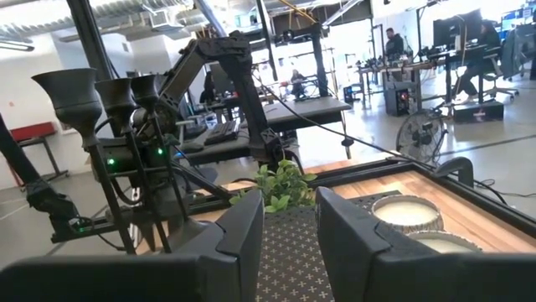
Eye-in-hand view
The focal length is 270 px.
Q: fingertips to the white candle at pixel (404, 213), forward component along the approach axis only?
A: 12.7cm
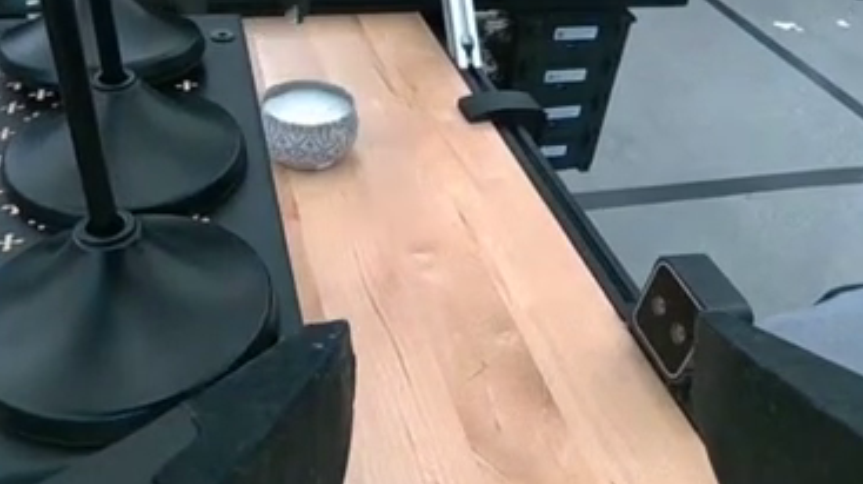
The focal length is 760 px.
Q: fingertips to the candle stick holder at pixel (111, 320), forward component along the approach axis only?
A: 4.7cm
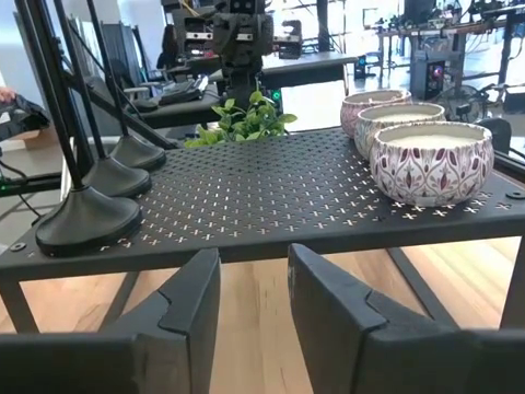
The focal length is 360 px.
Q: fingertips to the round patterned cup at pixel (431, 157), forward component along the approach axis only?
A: 8.2cm
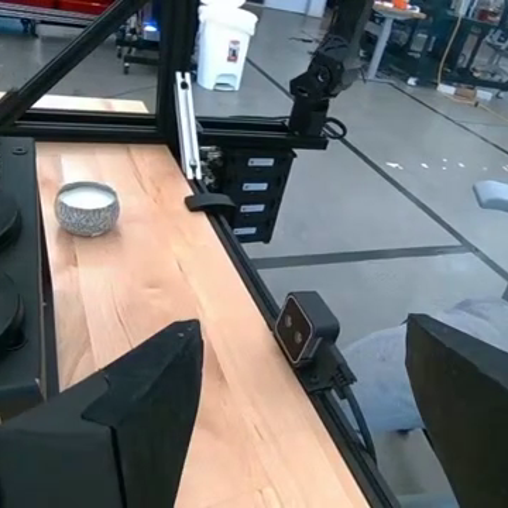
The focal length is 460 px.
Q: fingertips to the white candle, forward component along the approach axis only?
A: 36.4cm
